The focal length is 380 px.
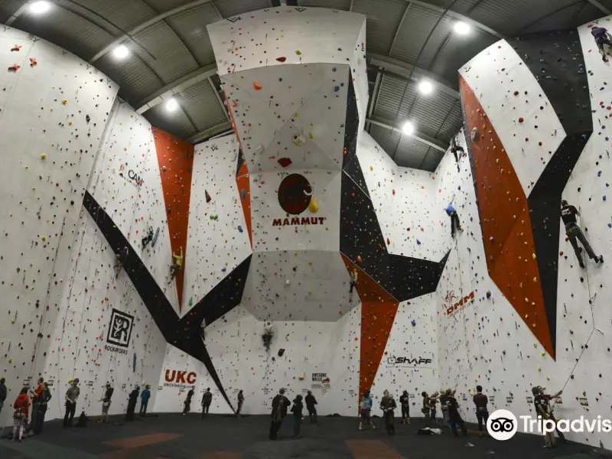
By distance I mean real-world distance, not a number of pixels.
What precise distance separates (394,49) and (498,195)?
4.75 meters

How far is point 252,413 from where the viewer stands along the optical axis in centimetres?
1090

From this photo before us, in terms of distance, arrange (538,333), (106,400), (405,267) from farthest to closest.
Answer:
(405,267), (106,400), (538,333)

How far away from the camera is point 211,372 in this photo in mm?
11435

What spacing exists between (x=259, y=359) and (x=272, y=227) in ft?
12.9

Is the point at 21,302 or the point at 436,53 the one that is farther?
the point at 436,53

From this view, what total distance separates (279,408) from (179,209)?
8035 mm

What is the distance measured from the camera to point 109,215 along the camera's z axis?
10096 mm

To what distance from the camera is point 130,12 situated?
877 cm

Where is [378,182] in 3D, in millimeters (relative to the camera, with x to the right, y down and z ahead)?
(2412, -1565, 12620)

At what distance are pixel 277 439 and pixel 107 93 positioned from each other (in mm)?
9390

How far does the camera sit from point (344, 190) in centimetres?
1116

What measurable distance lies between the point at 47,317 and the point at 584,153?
10.7 meters

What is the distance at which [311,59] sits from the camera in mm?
8967

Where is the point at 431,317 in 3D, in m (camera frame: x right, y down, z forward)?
(3.97, 2.78, 11.92)

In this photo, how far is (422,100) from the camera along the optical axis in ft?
36.8

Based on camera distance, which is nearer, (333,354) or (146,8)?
(146,8)

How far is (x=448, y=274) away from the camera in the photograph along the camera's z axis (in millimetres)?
11250

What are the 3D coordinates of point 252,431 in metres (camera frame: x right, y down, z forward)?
(-1.08, 4.05, 7.68)

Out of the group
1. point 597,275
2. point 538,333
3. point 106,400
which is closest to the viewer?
point 597,275

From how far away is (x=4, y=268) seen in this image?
7.43 metres

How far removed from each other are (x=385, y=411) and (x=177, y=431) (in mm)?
3931
